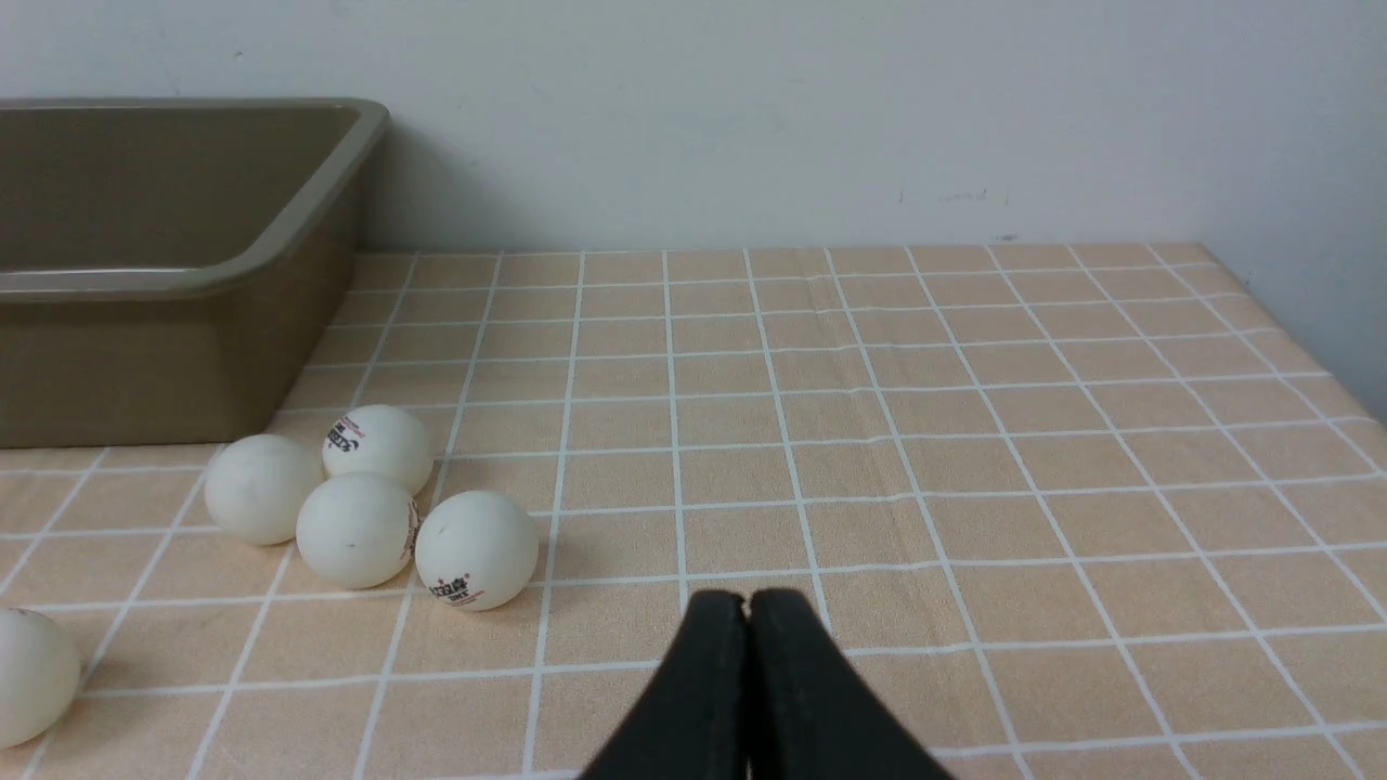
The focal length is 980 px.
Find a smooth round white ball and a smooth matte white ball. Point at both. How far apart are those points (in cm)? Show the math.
Smooth round white ball: at (479, 537), depth ≈ 31.8 cm
Smooth matte white ball: at (40, 659), depth ≈ 28.2 cm
Offset across the image ≈ 12.1 cm
Depth offset = 31.8 − 28.2 = 3.6 cm
Straight-line distance = √(offset across the image² + depth offset²) = √(12.1² + 3.6²) = 12.6 cm
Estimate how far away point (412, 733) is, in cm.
29.7
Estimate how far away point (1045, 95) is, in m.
0.546
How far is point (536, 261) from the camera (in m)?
0.572
